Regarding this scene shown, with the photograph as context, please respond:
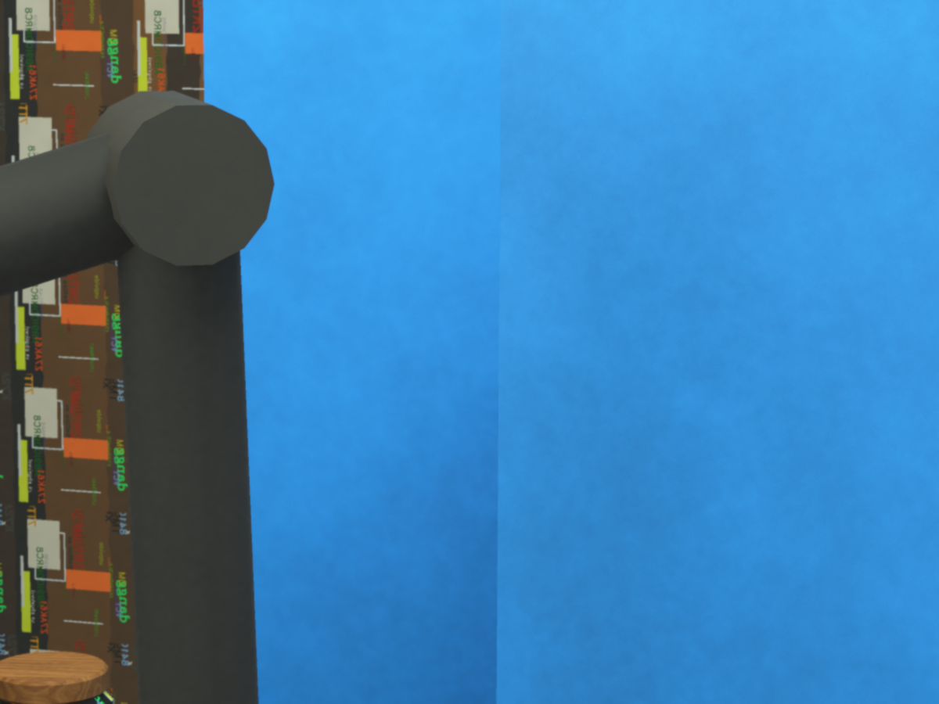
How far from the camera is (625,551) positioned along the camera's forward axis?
1.316m

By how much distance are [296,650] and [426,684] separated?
0.083 m

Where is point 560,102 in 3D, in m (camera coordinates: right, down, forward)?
(0.040, -0.110, 1.300)

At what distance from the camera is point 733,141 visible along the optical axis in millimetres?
1260

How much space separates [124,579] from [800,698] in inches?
116.46

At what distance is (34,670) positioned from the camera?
5.782 feet

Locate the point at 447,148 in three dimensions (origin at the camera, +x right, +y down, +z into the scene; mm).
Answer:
(-12, -117, 1700)

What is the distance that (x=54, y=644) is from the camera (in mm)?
4215

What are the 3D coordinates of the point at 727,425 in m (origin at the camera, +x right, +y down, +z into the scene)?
(0.112, 0.032, 1.281)

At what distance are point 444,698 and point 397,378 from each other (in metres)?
0.194

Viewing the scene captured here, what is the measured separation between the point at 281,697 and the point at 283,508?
11.7 centimetres

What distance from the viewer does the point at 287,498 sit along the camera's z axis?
1760mm

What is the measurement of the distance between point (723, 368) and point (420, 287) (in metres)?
0.463

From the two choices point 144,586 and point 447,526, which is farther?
point 447,526

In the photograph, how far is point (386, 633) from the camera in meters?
1.758

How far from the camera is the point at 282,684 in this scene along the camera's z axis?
1780 millimetres

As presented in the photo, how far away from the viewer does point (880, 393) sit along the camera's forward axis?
1243 mm

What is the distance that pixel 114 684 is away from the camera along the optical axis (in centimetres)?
419.9

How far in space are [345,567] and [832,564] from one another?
1.786ft

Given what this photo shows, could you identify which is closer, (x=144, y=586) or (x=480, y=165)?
(x=144, y=586)
